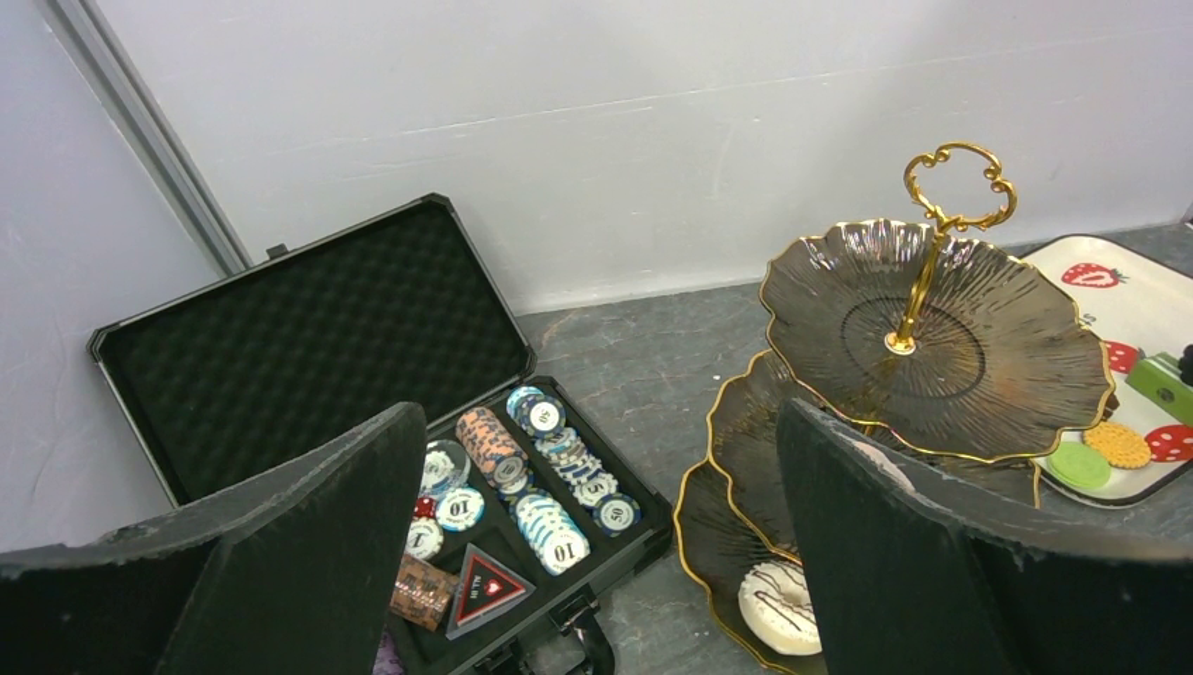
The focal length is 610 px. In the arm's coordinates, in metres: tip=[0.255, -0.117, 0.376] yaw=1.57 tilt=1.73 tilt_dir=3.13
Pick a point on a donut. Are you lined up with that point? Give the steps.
Donut: pixel (773, 594)
Where the gripper would land if it went straight down: below the picture
Offset right in the picture ≈ 0.089 m
Offset up in the picture ≈ 0.102 m
Picture right, in the arm's axes = (cos(yaw), sin(yaw)) = (cos(1.57), sin(1.57)) = (0.001, 1.000)
Picture up, in the arm's axes = (-sin(yaw), cos(yaw)) = (-1.000, 0.001)
Move = offset right × picture right + offset up × picture up = 0.089 × (0.001, 1.000) + 0.102 × (-1.000, 0.001) = (-0.102, 0.089) m
New position = tip + move = (0.255, -0.117) + (-0.102, 0.089) = (0.153, -0.028) m
Length of the move = √((-0.102)² + 0.089²) = 0.135 m
Lined up (within 0.02 m)? 0.135 ≥ 0.02, so no
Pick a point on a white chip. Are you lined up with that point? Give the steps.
White chip: pixel (424, 537)
Where the gripper would land if it went straight down: below the picture
Offset right in the picture ≈ -0.172 m
Offset up in the picture ≈ 0.159 m
Picture right, in the arm's axes = (cos(yaw), sin(yaw)) = (cos(1.57), sin(1.57)) = (0.001, 1.000)
Picture up, in the arm's axes = (-sin(yaw), cos(yaw)) = (-1.000, 0.001)
Move = offset right × picture right + offset up × picture up = -0.172 × (0.001, 1.000) + 0.159 × (-1.000, 0.001) = (-0.159, -0.172) m
New position = tip + move = (0.255, -0.117) + (-0.159, -0.172) = (0.096, -0.289) m
Length of the move = √((-0.159)² + (-0.172)²) = 0.234 m
Lined up (within 0.02 m)? 0.234 ≥ 0.02, so no
